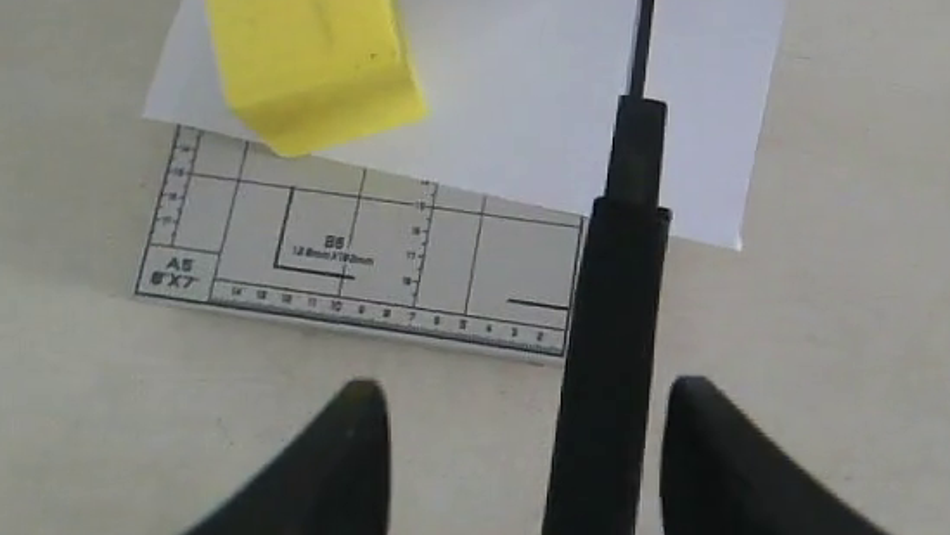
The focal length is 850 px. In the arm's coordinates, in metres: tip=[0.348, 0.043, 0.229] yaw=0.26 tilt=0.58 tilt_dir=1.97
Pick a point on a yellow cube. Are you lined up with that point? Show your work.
Yellow cube: pixel (315, 70)
Spot straight below the gripper: (548, 425)
Error right in the image ~ -0.084 m
Error up in the image ~ 0.115 m
Image right, in the arm's axes = (cos(yaw), sin(yaw)) = (cos(0.26), sin(0.26)) = (0.966, 0.257)
Image up, in the arm's axes = (-sin(yaw), cos(yaw)) = (-0.257, 0.966)
Move = error right * image right + error up * image up = -0.084 * (0.966, 0.257) + 0.115 * (-0.257, 0.966) = (-0.111, 0.090) m
Target = tip + move = (0.348, 0.043) + (-0.111, 0.090) = (0.237, 0.133) m
Distance to move = sqrt((-0.111)**2 + 0.090**2) = 0.143 m
Lined up (within 0.02 m)? 0.143 >= 0.02, so no
